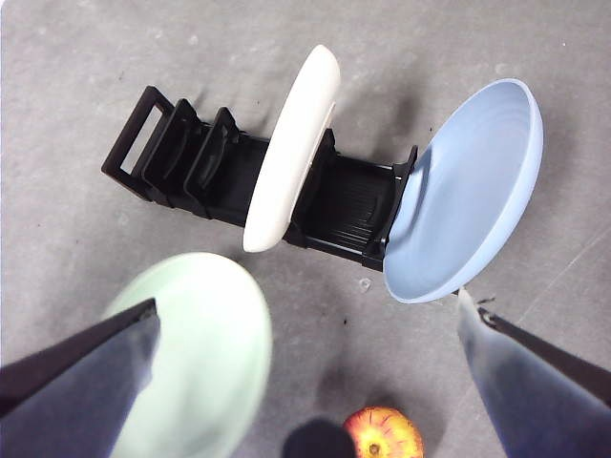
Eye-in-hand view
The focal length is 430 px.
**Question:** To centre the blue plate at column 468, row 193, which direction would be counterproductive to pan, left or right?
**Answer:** left

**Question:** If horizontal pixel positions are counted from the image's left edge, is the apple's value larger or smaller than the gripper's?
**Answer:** larger

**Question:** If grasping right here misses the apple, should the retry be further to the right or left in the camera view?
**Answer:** right

